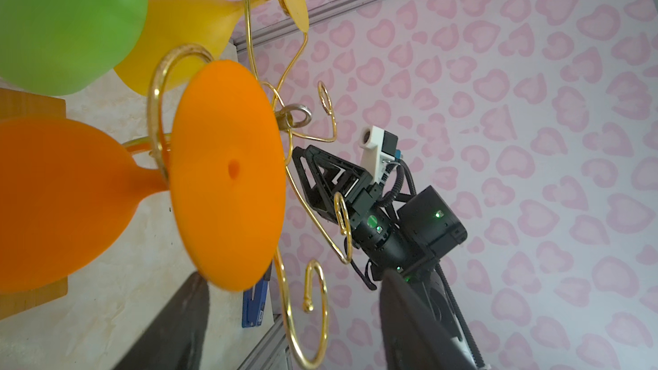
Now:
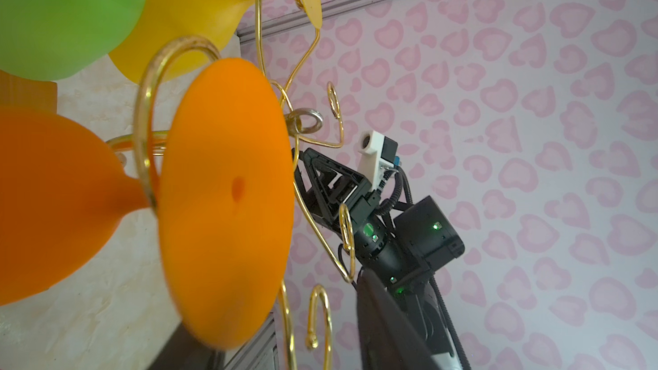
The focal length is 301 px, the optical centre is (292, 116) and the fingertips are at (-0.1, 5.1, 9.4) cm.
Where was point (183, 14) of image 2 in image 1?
[180, 26]
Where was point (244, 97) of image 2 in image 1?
[232, 92]
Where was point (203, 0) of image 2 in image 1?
[198, 13]
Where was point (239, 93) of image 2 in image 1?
[227, 88]
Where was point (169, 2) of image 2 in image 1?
[167, 16]
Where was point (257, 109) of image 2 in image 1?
[247, 103]
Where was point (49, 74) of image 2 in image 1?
[61, 88]
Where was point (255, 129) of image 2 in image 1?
[246, 119]
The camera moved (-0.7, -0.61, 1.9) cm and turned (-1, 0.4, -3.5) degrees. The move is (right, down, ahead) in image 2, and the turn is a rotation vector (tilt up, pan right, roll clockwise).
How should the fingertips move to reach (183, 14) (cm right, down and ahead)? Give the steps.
In image 1: (180, 26)
Lens distortion: small
Without the rotation = (180, 26) rotated by (1, -0.4, 3.5) degrees = (183, 13)
Shift in y = 13 - 14 = -1 px, too small to triangulate
Depth by eye ~ 23.3 cm
Right of the camera ~ -8.4 cm
Down from the camera ~ -7.4 cm
From the fingertips = (right, down, depth) - fingertips = (-8.4, -7.4, 23.3) - (-0.1, 5.1, 9.4) = (-8.3, -12.5, 13.9) cm
Is that point where the fingertips would close? no
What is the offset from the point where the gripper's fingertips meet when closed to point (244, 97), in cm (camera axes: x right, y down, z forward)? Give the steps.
In image 1: (232, 92)
Lens distortion: small
Without the rotation = (232, 92) rotated by (1, -0.4, 3.5) degrees = (231, 83)
Shift in y = 83 - 97 = -14 px
Pixels from centre = 83 - 116 = -33 px
Depth = (focal length * move down - pixels from centre * move ahead) / shift = (301 * (-0.61) - (-33) * 1.9) / (-14) = (-183.61 - (-62.7)) / (-14) = -120.91 / (-14) = 8.6 cm
Right of the camera = (x - centre x) * depth / focal length = (244 - 292) * 8.6 / 301 = -1.4 cm
Down from the camera = (y - centre y) * depth / focal length = (97 - 116) * 8.6 / 301 = -0.5 cm
From the fingertips = (right, down, depth) - fingertips = (-1.4, -0.5, 8.6) - (-0.1, 5.1, 9.4) = (-1.3, -5.6, -0.8) cm
Is that point where the fingertips would close? no
